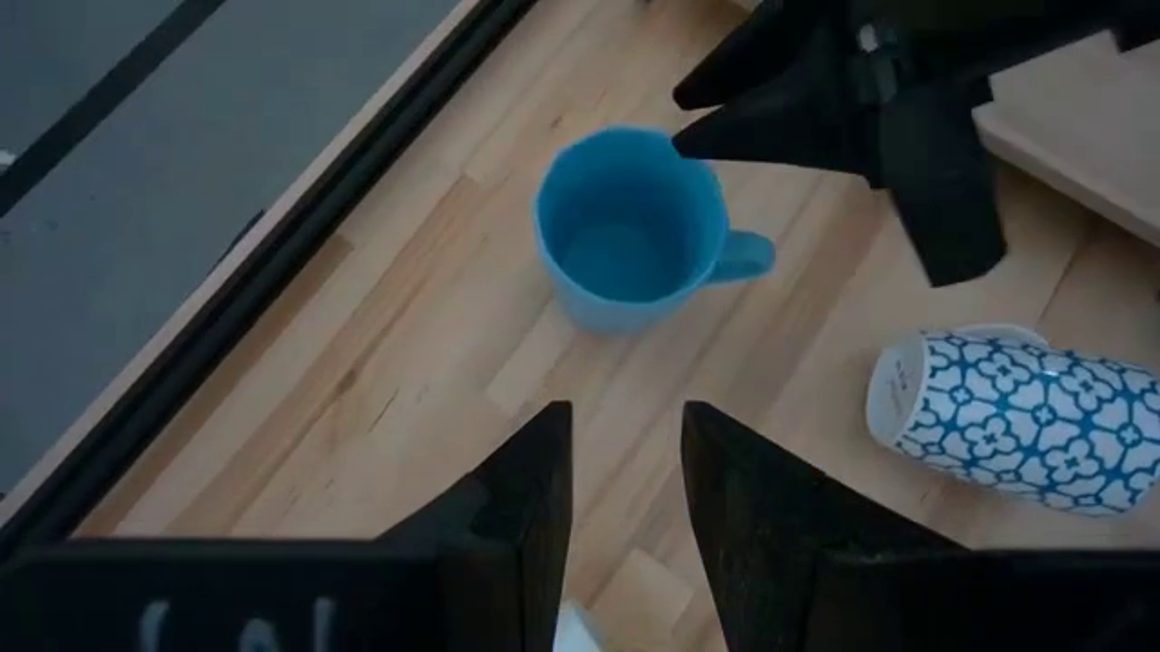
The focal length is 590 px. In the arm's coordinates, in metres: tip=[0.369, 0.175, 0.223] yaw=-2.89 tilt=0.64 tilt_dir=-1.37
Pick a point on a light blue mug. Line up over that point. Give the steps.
Light blue mug: at (624, 230)
Where the gripper would land: (588, 485)
Gap right in the image ≈ 0.020 m
Gap up in the image ≈ 0.146 m
Image right, in the arm's axes = (cos(yaw), sin(yaw)) = (cos(-2.89), sin(-2.89)) = (-0.969, -0.249)
Image up, in the arm's axes = (-sin(yaw), cos(yaw)) = (0.249, -0.969)
Move = gap right × image right + gap up × image up = 0.020 × (-0.969, -0.249) + 0.146 × (0.249, -0.969) = (0.017, -0.146) m
Goal = tip + move = (0.369, 0.175) + (0.017, -0.146) = (0.386, 0.029) m
Length of the move = √(0.017² + (-0.146)²) = 0.147 m
Lined up before the move (within 0.02 m)? 0.147 ≥ 0.02, so no
